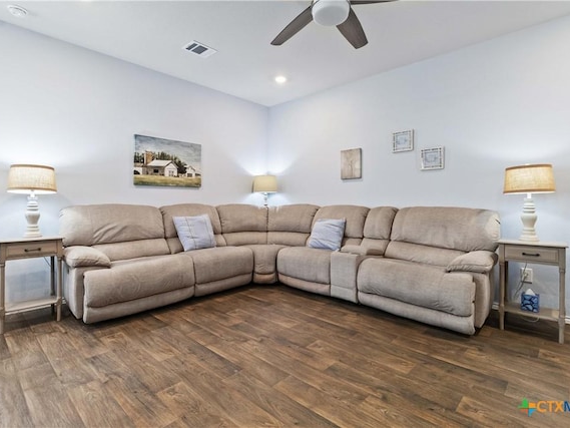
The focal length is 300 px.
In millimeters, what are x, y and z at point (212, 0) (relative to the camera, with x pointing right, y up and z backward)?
(-581, 1717, -2388)

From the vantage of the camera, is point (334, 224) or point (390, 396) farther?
point (334, 224)

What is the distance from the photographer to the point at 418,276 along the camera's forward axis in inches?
97.5

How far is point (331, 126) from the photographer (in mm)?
4340

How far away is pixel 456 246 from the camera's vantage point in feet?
9.38

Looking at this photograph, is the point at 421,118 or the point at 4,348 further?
the point at 421,118

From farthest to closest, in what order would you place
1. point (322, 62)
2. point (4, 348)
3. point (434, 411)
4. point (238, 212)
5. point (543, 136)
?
point (238, 212) > point (322, 62) > point (543, 136) > point (4, 348) > point (434, 411)

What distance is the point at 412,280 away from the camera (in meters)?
2.49

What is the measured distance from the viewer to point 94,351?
2073 mm

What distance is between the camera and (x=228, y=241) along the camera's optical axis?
4.10 metres

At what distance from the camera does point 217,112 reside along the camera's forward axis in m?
4.47

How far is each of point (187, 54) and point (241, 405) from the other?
11.1 ft

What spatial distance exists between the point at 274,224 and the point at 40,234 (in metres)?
2.71

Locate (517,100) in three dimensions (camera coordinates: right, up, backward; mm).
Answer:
(2233, 1087, -2866)

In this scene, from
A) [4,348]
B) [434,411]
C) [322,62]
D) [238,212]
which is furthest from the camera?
[238,212]

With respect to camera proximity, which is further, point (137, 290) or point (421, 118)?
point (421, 118)

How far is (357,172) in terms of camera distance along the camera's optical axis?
4.02 m

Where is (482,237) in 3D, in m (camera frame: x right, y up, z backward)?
(1.79, -0.21, -2.71)

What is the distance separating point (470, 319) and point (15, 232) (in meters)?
4.03

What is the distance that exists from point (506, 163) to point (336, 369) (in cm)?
260

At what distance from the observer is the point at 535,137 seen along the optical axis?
2.78 metres

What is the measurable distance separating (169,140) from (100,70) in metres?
1.03

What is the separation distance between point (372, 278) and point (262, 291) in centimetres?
135
